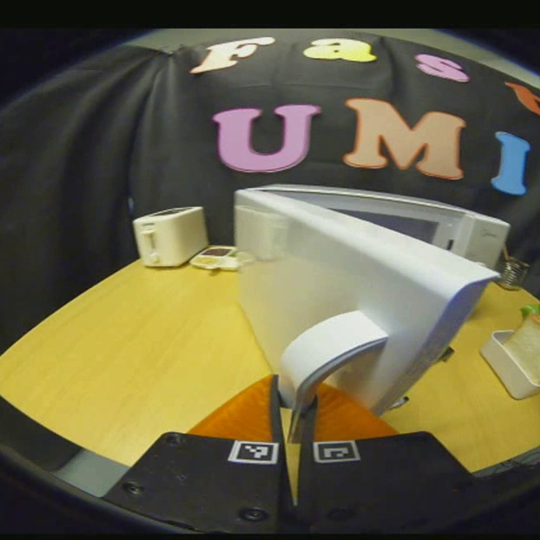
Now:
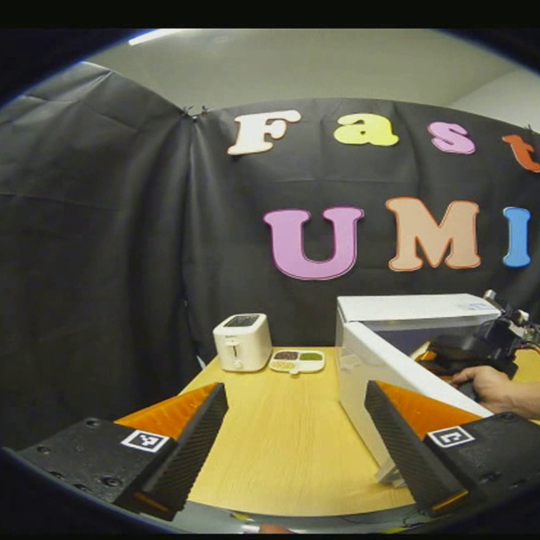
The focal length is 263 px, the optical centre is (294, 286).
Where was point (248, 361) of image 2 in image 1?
[165, 253]
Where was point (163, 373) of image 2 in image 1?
[98, 269]
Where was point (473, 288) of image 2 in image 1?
[450, 201]
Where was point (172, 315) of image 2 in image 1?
[108, 207]
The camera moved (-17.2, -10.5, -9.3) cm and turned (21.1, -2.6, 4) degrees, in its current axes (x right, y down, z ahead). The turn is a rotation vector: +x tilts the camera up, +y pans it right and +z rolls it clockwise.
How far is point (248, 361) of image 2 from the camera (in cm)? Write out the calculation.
Match in image 1: (165, 253)
Lens distortion: too large to triangulate
Depth by eye ≈ 72.1 cm
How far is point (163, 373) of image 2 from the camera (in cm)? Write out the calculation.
Match in image 1: (98, 269)
Lens distortion: too large to triangulate
Depth by eye ≈ 83.5 cm
